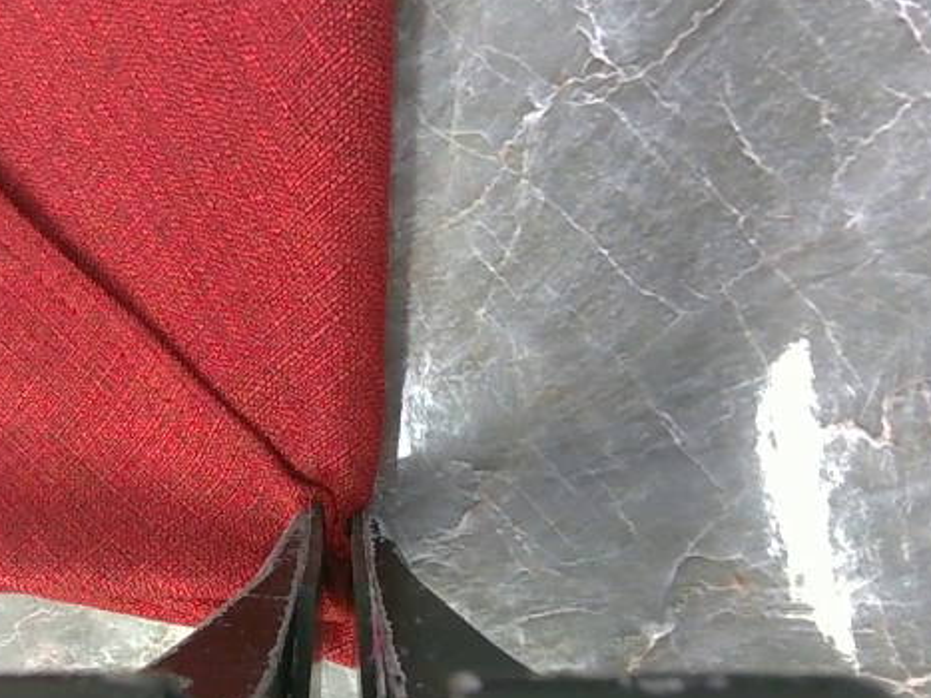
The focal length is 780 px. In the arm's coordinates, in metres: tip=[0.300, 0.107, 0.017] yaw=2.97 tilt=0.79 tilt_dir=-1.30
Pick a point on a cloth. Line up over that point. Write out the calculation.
Cloth: at (54, 198)
Spot straight below the gripper: (339, 533)
Error right in the image ≈ -0.062 m
Error up in the image ≈ 0.064 m
Image right, in the arm's axes = (cos(yaw), sin(yaw)) = (cos(2.97), sin(2.97)) = (-0.985, 0.171)
Image up, in the arm's axes = (-sin(yaw), cos(yaw)) = (-0.171, -0.985)
Move = error right · image right + error up · image up = -0.062 · (-0.985, 0.171) + 0.064 · (-0.171, -0.985) = (0.050, -0.074) m
Goal = tip + move = (0.300, 0.107) + (0.050, -0.074) = (0.350, 0.033) m
Length of the move = √(0.050² + (-0.074)²) = 0.089 m
Already lined up (within 0.02 m)? 0.089 ≥ 0.02, so no
